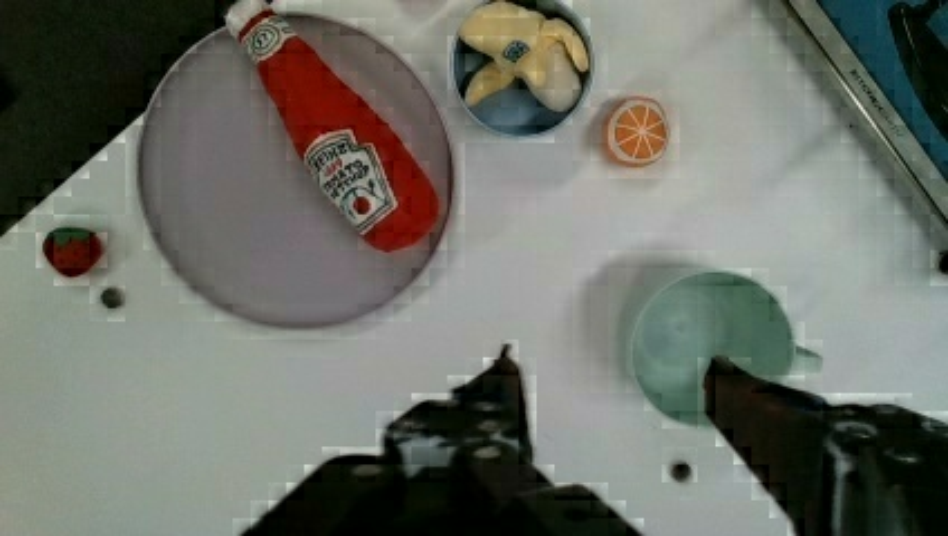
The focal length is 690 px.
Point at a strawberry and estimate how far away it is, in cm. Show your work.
Pixel: (72, 253)
Edges: (73, 226), (73, 278)
Span in the image = 278 - 226 = 52 px
True span ≈ 4.2 cm
Distance from the camera = focal length · true span / span in the image = 690 · 4.2 / 52 = 55.7 cm
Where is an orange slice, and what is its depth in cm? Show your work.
Pixel: (638, 130)
Edges: (636, 97), (636, 164)
Span in the image = 164 - 97 = 67 px
True span ≈ 5.5 cm
Distance from the camera = focal length · true span / span in the image = 690 · 5.5 / 67 = 56.6 cm
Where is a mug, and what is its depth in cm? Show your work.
Pixel: (709, 340)
Edges: (640, 384), (776, 298)
Span in the image = √((776 - 640)² + (384 - 298)²) = 161 px
True span ≈ 12.5 cm
Distance from the camera = focal length · true span / span in the image = 690 · 12.5 / 161 = 53.6 cm
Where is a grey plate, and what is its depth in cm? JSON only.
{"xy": [211, 211], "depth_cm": 57.0}
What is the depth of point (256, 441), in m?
0.58
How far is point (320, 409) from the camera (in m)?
0.58
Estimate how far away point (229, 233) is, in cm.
57.1
